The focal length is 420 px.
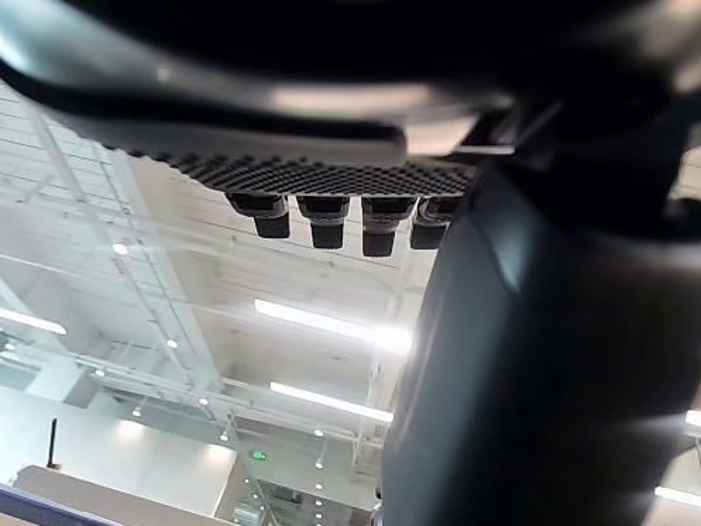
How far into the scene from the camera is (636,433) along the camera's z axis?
4.5 cm

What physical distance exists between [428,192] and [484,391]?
0.134 feet

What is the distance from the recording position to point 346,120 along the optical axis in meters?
0.050

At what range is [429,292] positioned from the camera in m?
0.062

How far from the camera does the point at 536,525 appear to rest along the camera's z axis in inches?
1.95

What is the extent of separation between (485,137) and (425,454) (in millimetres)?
43

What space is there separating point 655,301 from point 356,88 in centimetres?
3.7

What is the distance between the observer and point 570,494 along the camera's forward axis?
48 millimetres

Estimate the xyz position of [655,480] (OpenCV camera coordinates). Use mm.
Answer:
(36, 26, 47)

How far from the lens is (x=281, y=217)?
136mm

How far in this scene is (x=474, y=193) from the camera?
57 mm

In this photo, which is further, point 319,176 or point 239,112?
point 319,176

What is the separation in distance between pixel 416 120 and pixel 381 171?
16 mm

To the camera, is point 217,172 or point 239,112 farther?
point 217,172

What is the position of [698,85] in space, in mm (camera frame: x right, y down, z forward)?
(36, -18, 45)

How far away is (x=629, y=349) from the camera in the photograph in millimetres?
42

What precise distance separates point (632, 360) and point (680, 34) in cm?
3.2

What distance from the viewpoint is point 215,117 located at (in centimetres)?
5.1

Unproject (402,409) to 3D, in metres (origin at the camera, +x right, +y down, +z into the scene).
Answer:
(0.008, 0.023, 0.065)

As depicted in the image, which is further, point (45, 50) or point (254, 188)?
point (254, 188)

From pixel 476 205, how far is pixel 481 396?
2.4 cm
